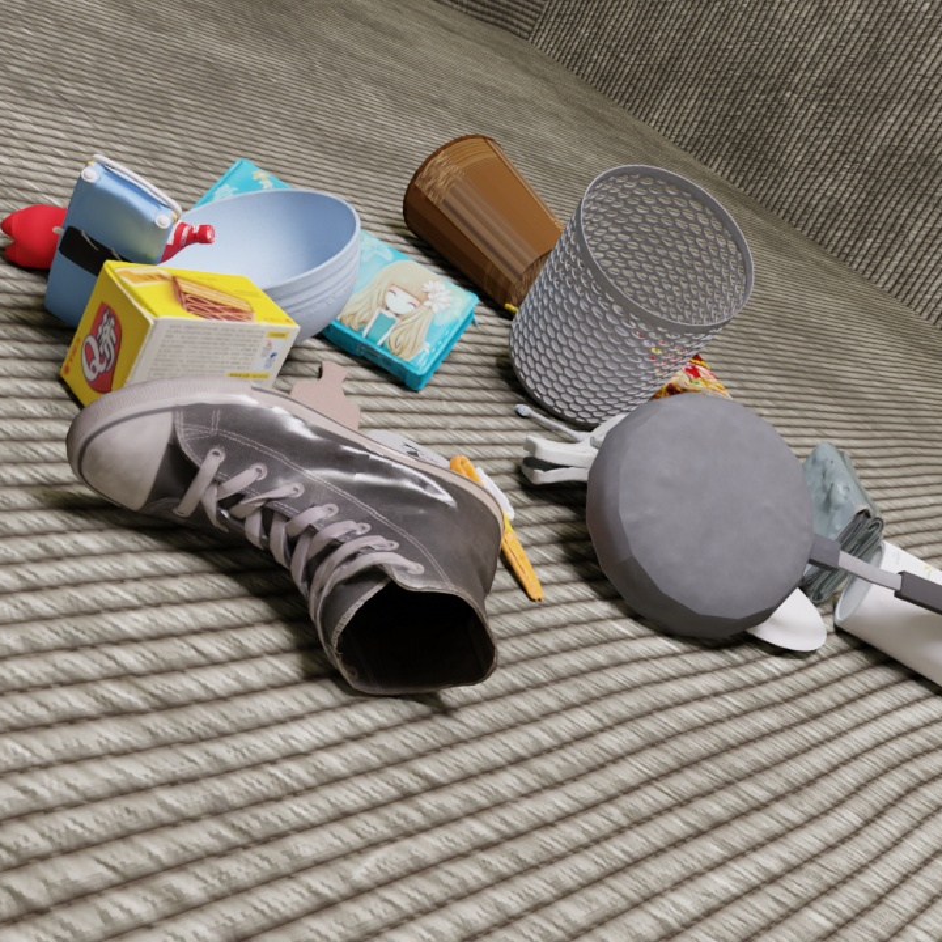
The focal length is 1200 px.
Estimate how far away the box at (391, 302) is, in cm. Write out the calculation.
Opposite edges: (200, 197), (451, 348)
Real size parallel to the image plane ≈ 24.2 cm
Size in the image = √((451 - 200)² + (348 - 197)²) = 293 px
Depth = focal length · real size / size in the image = 1200 · 24.2 / 293 = 99.1 cm
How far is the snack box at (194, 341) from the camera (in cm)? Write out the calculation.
Opposite edges: (76, 329), (288, 355)
Real size parallel to the image plane ≈ 12.8 cm
Size in the image = √((288 - 76)² + (355 - 329)²) = 214 px
Depth = focal length · real size / size in the image = 1200 · 12.8 / 214 = 71.8 cm
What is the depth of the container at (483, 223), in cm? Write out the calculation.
Opposite edges: (422, 163), (543, 265)
Real size parallel to the image plane ≈ 16.5 cm
Size in the image = √((543 - 422)² + (265 - 163)²) = 158 px
Depth = focal length · real size / size in the image = 1200 · 16.5 / 158 = 125.3 cm
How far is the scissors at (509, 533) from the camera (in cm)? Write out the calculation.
Opposite edges: (457, 454), (543, 599)
Real size parallel to the image plane ≈ 11.3 cm
Size in the image = √((543 - 457)² + (599 - 454)²) = 169 px
Depth = focal length · real size / size in the image = 1200 · 11.3 / 169 = 80.2 cm
